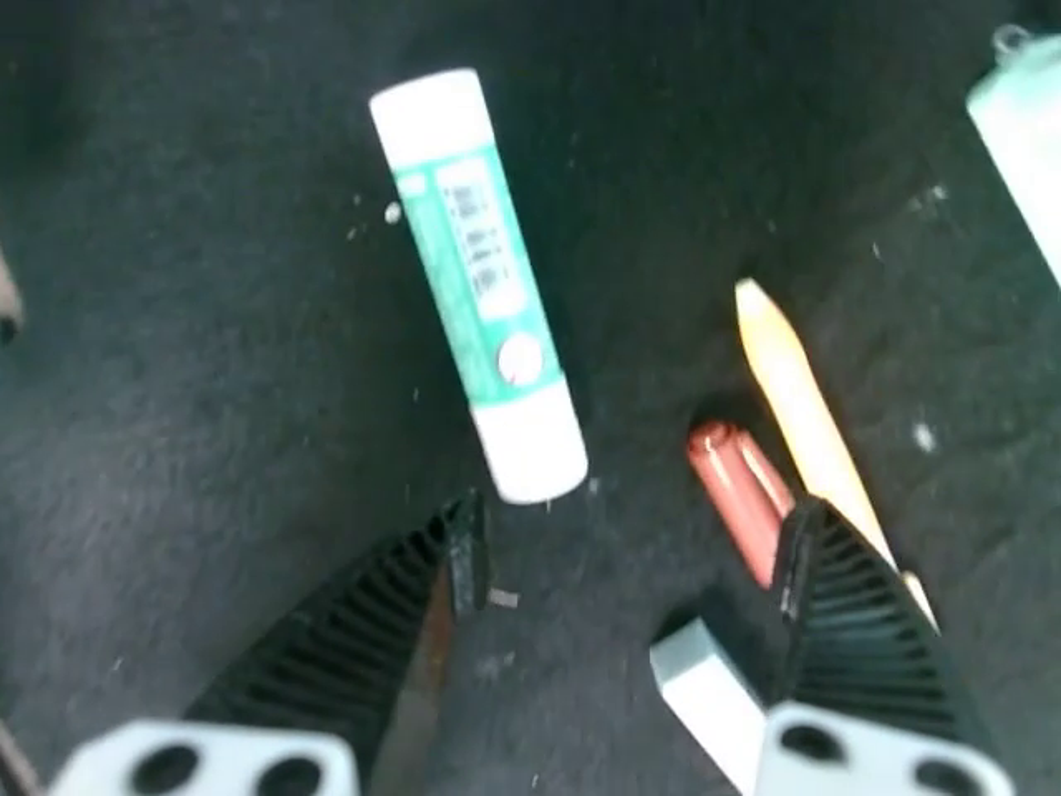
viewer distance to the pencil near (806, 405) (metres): 0.164
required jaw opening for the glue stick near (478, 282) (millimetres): 21
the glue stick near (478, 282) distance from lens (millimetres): 146
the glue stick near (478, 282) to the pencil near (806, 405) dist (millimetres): 77
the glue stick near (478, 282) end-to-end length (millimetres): 87
